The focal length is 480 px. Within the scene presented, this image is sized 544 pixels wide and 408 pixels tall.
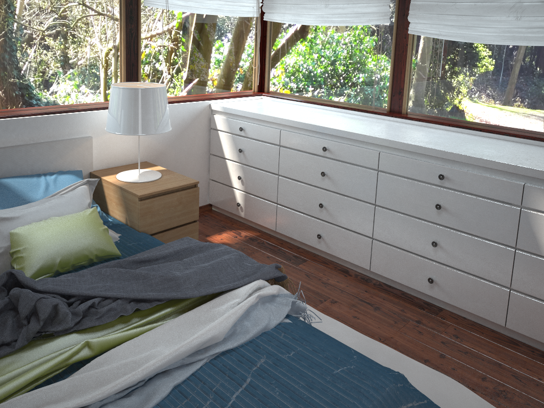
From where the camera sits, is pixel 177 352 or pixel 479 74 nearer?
pixel 177 352

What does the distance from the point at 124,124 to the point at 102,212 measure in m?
0.55

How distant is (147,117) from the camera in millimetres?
2808

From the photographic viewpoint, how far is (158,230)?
2.93m

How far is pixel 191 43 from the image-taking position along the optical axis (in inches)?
142

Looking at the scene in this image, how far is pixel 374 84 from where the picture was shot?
3.51 m

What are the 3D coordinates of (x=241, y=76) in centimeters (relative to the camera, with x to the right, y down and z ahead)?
(-26, -111, 410)

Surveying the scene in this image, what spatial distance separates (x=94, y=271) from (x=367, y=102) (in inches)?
92.1

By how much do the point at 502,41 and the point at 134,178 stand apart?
2381mm

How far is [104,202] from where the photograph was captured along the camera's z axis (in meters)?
3.07

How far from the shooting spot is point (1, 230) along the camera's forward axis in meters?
2.27

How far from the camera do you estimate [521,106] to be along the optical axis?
9.42 feet

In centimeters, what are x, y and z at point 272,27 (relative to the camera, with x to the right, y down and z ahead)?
(0, -154, 405)

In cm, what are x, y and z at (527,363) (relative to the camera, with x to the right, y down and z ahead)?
(117, 72, 240)

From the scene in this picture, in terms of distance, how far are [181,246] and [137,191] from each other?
1.95 ft

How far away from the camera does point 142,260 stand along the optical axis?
7.22ft

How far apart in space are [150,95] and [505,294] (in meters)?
2.18

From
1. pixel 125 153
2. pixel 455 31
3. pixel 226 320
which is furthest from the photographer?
pixel 125 153

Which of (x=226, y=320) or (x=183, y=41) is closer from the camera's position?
(x=226, y=320)

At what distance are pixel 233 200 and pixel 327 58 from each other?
1.35 meters

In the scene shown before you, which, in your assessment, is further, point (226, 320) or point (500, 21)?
point (500, 21)

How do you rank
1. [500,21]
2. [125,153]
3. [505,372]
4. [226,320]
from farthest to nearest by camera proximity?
[125,153] > [500,21] > [505,372] > [226,320]

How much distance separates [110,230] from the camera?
2.77 m
